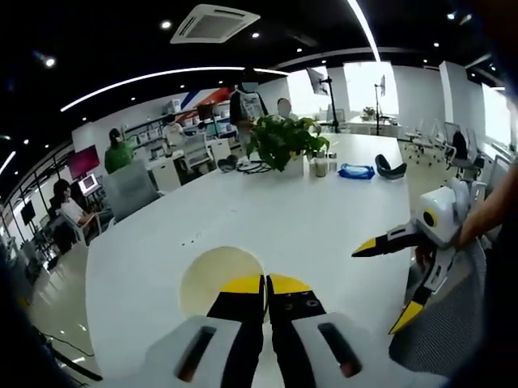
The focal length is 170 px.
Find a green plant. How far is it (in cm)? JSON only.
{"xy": [279, 141], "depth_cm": 69.2}
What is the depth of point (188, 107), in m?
4.819
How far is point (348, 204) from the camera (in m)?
0.540
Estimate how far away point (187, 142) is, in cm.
261.8
